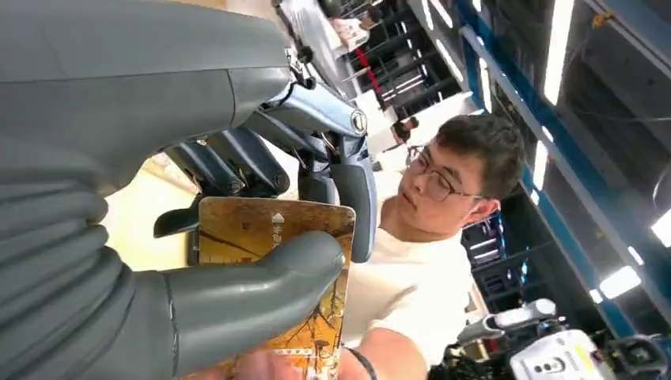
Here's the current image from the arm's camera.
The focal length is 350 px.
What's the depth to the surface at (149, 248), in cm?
41.3
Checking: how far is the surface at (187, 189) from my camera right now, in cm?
50.9
